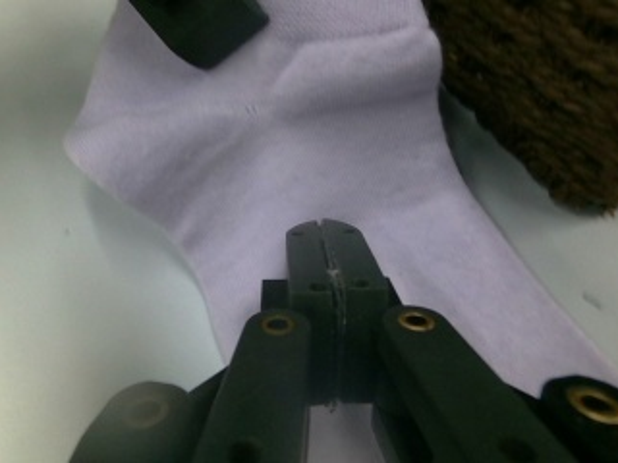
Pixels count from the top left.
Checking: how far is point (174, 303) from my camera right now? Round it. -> 0.12m
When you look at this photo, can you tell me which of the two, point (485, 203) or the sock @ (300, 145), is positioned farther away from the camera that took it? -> point (485, 203)
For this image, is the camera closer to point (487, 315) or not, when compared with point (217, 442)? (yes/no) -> no
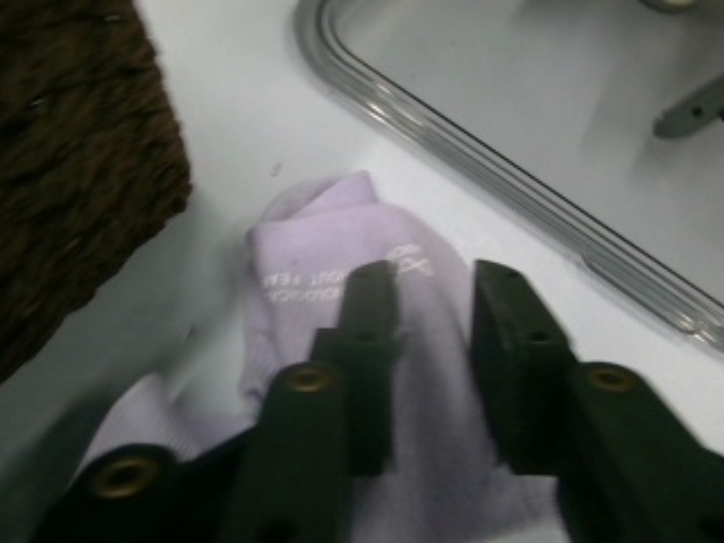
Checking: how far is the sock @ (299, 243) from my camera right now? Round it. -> 0.12m
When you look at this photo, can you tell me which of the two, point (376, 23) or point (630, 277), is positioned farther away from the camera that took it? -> point (376, 23)
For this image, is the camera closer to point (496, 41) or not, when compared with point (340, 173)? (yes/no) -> no
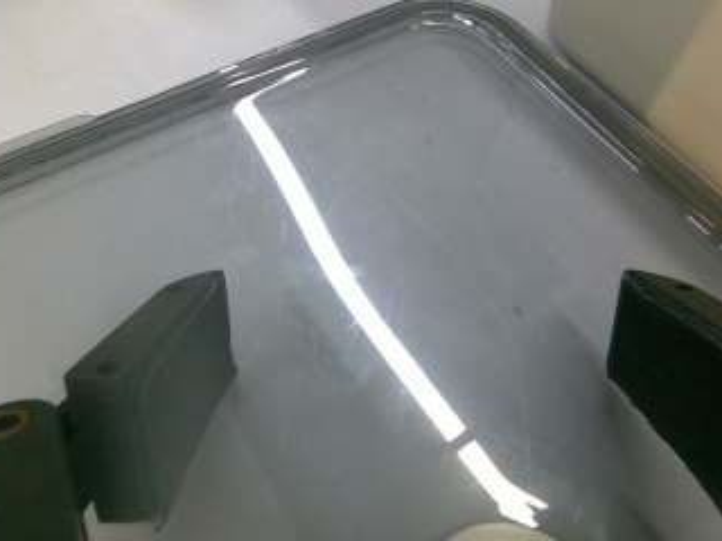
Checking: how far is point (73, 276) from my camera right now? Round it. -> 0.12m
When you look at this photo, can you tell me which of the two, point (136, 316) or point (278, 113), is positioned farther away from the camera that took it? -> point (278, 113)
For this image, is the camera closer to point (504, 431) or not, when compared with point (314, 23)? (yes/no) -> yes
